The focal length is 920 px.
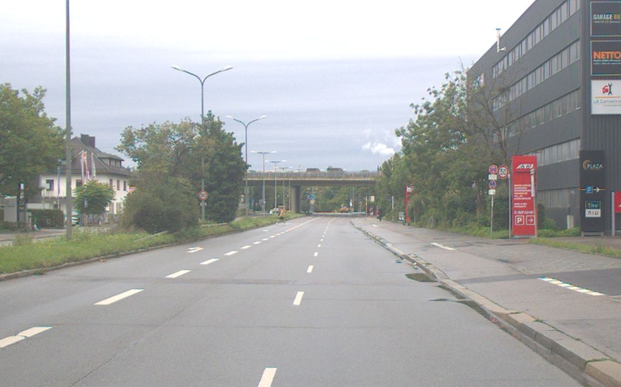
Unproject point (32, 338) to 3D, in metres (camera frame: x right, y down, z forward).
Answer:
(-3.34, 1.67, 11.20)

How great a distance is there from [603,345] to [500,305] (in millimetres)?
5245

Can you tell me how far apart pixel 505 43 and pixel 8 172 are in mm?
39000

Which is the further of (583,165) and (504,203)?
(504,203)

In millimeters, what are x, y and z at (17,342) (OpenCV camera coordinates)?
(-3378, 1649, 10774)

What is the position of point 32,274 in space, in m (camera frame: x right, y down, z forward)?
(-6.42, 1.79, 21.52)

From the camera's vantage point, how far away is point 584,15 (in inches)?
1641

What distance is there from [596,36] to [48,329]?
34.9 meters

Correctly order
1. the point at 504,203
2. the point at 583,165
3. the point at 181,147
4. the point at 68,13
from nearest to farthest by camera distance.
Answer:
the point at 68,13
the point at 583,165
the point at 504,203
the point at 181,147

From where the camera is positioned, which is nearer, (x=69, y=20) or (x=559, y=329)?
(x=559, y=329)

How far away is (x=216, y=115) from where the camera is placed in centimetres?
6826

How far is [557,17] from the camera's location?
46.4 metres

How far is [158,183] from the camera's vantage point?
43.1 meters

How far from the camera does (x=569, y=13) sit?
4419 cm

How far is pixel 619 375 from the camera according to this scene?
8.08m

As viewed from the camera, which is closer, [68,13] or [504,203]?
[68,13]

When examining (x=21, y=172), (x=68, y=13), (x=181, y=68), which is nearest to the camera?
(x=68, y=13)

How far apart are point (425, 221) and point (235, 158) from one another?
688 inches

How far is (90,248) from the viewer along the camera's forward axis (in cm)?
2786

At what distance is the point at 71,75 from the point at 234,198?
36933 millimetres

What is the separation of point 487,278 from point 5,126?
58.7 m

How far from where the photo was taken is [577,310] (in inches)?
516

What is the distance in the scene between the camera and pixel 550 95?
47.9 m
